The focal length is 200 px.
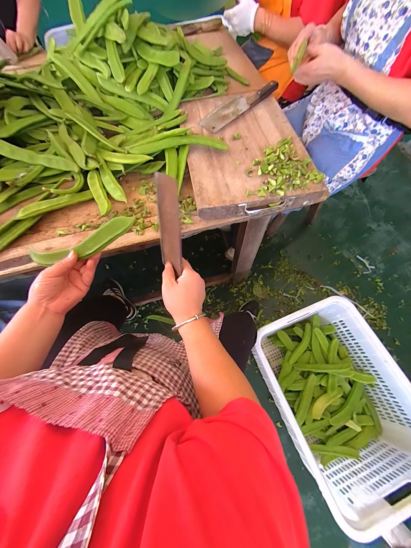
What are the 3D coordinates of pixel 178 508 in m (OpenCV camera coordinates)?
(-0.016, 0.136, 0.115)

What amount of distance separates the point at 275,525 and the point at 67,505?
0.461ft

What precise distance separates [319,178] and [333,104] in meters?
0.358

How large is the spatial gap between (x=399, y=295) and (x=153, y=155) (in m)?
1.478

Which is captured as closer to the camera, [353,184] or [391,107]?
[391,107]

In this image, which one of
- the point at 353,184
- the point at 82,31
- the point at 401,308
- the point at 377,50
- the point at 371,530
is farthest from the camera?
the point at 353,184

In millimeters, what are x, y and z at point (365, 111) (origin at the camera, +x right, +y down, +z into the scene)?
(476, -485, 590)

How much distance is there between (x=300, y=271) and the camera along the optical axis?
1202mm

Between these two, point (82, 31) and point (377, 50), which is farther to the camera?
point (82, 31)

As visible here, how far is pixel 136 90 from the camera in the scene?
0.625 meters

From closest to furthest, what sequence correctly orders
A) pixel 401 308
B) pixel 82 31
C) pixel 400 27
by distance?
pixel 400 27 → pixel 82 31 → pixel 401 308

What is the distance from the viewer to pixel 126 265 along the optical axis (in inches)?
48.70

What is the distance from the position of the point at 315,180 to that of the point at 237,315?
0.425 meters

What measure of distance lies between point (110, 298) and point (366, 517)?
3.745 feet

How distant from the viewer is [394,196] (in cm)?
152.9

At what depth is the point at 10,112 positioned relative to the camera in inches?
21.64

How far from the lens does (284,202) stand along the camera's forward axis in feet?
1.572

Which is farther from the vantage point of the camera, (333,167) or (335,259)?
(335,259)

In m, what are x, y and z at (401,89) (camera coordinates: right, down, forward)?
(0.467, -0.439, 0.471)

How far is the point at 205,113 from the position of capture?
0.618 m

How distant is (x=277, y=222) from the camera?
121.7 cm

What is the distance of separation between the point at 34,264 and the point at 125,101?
1.917 feet

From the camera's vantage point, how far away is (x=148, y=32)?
59.2 centimetres
